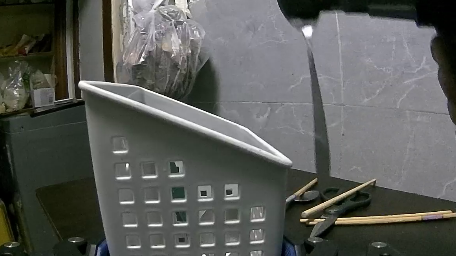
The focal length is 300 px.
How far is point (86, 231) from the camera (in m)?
0.364
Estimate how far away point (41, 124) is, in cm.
106.2
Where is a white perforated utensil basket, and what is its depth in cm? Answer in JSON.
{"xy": [191, 189], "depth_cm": 10.5}
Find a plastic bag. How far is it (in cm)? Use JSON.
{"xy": [163, 60], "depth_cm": 62.9}
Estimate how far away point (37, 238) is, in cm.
109.5
